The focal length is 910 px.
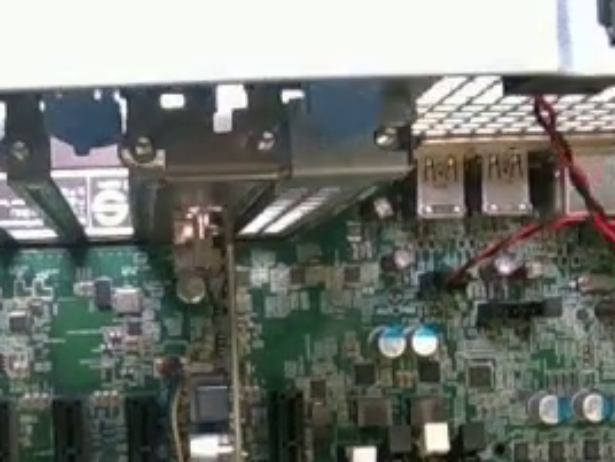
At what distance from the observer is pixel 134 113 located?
0.150 m

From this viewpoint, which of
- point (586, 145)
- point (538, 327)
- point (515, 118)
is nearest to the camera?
point (515, 118)

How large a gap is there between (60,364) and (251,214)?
3.39 inches

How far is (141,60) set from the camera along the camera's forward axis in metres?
0.110

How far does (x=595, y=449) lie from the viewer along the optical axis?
27.3cm

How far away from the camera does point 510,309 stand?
26.8 cm

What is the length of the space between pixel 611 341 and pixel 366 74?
0.189 meters

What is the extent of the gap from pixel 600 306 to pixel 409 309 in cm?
5.5

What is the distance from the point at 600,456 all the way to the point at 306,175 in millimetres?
162

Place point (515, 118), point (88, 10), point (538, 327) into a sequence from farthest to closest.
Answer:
point (538, 327) → point (515, 118) → point (88, 10)

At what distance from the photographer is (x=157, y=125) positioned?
0.151 metres

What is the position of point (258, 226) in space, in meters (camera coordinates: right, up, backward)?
(-0.013, 0.001, -0.230)

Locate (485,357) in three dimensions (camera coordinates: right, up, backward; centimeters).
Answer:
(5.1, -3.7, -27.2)

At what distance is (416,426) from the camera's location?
25.4cm

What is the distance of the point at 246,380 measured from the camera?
0.258 metres

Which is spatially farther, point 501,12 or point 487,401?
point 487,401

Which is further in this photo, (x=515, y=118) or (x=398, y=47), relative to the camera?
(x=515, y=118)

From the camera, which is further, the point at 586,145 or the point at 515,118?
the point at 586,145

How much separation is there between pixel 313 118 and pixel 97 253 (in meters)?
0.127

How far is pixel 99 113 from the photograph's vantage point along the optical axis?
0.454ft

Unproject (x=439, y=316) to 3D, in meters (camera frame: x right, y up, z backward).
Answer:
(0.037, -0.025, -0.270)

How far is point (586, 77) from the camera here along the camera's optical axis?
0.401 feet

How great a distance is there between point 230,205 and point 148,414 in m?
0.086
